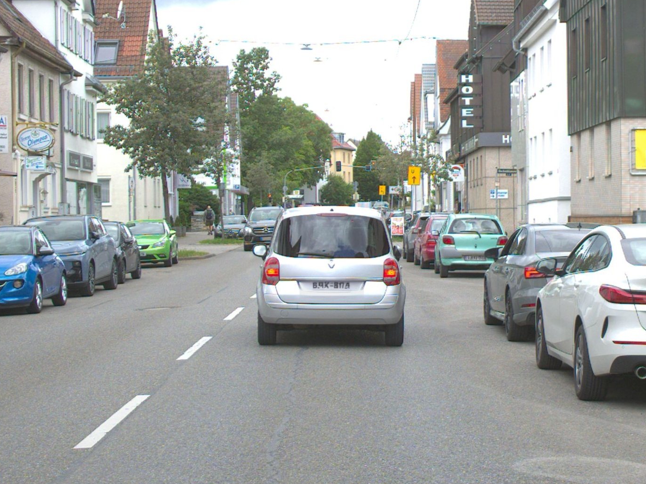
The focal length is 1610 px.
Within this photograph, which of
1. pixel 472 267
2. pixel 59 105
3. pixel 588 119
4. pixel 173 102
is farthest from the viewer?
pixel 173 102

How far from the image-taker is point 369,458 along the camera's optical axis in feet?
32.6

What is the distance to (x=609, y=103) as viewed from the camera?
132ft

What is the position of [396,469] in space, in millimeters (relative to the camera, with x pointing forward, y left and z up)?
(9643, -442, -1353)

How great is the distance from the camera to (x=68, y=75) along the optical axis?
52.9m

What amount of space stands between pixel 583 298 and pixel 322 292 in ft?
14.2

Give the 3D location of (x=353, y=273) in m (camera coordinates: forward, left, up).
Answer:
(17.15, -0.32, -0.33)

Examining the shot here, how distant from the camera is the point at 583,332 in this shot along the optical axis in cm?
1323

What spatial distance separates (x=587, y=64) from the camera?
145 feet

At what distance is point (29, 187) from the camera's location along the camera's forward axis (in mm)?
45948

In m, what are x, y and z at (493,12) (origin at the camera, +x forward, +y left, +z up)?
(75.92, -8.09, 10.81)

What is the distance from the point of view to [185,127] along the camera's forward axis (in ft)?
182

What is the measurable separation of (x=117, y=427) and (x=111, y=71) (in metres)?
51.2

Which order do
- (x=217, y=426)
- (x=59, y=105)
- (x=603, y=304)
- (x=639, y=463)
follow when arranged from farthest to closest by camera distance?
1. (x=59, y=105)
2. (x=603, y=304)
3. (x=217, y=426)
4. (x=639, y=463)

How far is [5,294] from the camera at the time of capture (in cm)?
2590

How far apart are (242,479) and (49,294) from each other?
17.6 meters

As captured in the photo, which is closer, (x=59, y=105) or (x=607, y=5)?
(x=607, y=5)

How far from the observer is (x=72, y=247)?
1245 inches

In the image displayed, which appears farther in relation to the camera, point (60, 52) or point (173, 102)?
point (173, 102)

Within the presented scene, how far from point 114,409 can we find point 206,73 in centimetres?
4471

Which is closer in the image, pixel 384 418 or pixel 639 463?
pixel 639 463

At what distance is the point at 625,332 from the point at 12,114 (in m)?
35.7

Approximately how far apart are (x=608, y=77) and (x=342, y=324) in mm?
24592
